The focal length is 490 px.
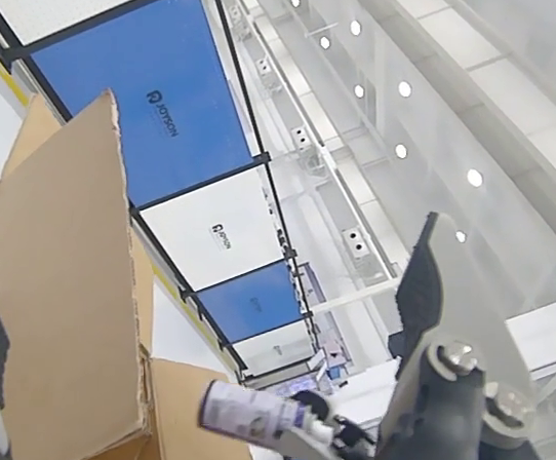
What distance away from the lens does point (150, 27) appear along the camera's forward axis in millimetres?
2386

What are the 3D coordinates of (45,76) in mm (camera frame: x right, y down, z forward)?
(-1228, -821, 2399)

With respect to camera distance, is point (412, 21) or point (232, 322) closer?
point (232, 322)

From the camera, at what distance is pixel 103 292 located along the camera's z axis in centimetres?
21.4

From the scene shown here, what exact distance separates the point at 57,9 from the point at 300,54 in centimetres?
862.5

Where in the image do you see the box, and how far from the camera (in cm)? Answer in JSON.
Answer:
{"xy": [73, 308], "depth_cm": 21.7}

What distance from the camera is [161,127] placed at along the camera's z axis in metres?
2.926

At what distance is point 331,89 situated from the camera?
10.198m

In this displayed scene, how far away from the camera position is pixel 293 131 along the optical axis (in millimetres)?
9342

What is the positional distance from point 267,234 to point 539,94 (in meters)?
5.735

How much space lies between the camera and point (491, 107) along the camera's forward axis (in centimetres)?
787.1

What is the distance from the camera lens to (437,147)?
896.1 centimetres

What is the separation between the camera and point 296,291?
4917 millimetres

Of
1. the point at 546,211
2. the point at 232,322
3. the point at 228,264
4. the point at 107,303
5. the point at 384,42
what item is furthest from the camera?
the point at 384,42

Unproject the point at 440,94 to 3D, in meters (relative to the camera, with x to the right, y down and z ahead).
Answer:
(2.706, -2.284, 8.680)

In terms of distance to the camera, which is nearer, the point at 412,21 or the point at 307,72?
the point at 412,21

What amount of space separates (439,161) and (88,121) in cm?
914.6

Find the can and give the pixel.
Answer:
(252, 413)

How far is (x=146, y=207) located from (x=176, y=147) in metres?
0.583
